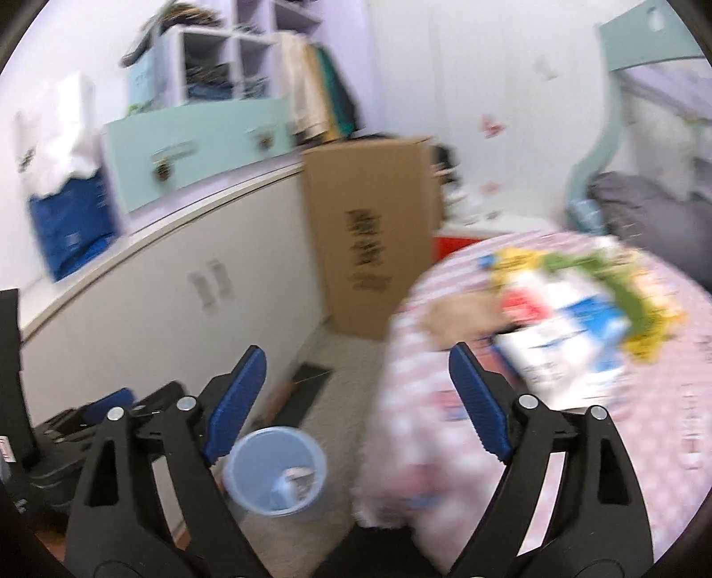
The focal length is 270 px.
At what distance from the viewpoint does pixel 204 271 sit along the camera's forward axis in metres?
0.618

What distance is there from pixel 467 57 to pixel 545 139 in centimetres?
59.9

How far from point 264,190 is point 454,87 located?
1.119 metres

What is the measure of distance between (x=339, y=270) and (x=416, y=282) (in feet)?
0.991

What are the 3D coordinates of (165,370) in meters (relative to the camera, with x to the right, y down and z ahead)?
(-0.454, 0.227, 0.502)

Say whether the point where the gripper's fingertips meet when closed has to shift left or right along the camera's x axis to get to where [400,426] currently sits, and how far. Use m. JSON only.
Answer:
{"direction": "right", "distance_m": 0.028}

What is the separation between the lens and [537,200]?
126.8cm

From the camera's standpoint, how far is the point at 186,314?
56.7cm

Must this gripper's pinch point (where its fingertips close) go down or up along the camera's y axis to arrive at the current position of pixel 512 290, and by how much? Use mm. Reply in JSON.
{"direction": "up", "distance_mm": 22}

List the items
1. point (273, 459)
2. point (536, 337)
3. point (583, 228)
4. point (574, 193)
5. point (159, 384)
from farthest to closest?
point (574, 193)
point (583, 228)
point (273, 459)
point (159, 384)
point (536, 337)

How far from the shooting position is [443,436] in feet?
0.496

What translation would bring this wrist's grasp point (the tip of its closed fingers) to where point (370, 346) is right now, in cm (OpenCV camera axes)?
(5.4, 28.3, 105.2)

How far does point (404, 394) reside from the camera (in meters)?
0.188

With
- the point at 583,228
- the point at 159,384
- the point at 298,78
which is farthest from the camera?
the point at 583,228

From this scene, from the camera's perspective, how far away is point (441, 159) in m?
1.220

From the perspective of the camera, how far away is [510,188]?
1.301 meters

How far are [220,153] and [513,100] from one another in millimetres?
1379

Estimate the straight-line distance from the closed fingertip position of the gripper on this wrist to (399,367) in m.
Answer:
0.096

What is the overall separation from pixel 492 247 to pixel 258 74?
1118 millimetres

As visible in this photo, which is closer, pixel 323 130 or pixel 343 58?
pixel 323 130

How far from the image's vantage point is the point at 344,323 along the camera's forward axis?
4.025 ft

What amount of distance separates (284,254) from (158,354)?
55.2 centimetres

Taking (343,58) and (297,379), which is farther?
(343,58)

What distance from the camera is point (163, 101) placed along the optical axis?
0.505 m

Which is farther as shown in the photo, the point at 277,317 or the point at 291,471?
the point at 277,317

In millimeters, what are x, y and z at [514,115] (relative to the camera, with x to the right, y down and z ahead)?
(819, -829, 1088)

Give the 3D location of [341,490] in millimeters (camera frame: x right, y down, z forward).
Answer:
(-51, 650, 633)
